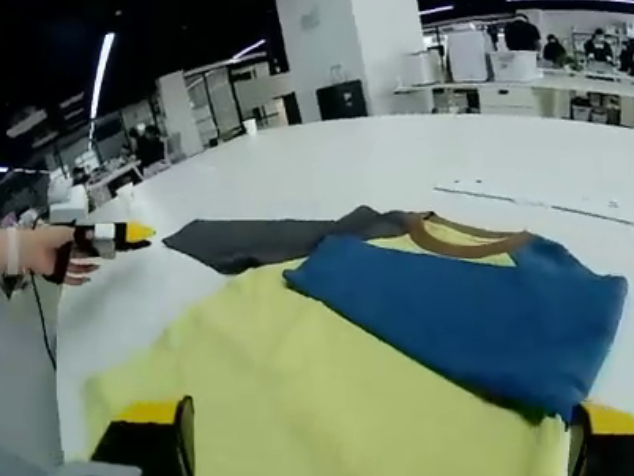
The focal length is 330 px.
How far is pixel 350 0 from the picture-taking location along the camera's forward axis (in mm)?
2231

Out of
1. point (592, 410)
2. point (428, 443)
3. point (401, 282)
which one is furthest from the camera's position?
point (401, 282)

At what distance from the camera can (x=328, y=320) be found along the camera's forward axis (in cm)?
26.8

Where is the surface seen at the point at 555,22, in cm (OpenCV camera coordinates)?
(402.0, -402.0, 387.0)

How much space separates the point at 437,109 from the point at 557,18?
170.58 inches

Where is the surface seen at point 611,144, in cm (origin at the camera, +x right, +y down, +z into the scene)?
(59.6, -20.9, 46.9)

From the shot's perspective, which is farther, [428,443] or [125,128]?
[125,128]

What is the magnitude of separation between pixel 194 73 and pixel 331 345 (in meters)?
6.37

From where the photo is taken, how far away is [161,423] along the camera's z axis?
81 mm

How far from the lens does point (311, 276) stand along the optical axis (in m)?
0.33

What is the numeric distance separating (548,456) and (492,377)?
62 millimetres

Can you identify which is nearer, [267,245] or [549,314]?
[549,314]

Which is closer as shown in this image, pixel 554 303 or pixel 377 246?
pixel 554 303

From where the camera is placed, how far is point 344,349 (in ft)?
0.77

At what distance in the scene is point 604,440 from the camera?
52mm

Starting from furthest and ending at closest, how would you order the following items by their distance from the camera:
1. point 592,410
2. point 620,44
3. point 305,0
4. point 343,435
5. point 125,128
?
1. point 125,128
2. point 620,44
3. point 305,0
4. point 343,435
5. point 592,410

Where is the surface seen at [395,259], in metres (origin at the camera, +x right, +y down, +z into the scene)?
(0.076, 0.021, 0.316)

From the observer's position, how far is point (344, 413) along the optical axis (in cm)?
18.4

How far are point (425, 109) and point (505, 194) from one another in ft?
8.94

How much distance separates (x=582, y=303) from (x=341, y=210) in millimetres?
338

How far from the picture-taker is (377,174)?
579 mm

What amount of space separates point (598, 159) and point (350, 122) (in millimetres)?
931

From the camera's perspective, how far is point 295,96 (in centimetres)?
323.0
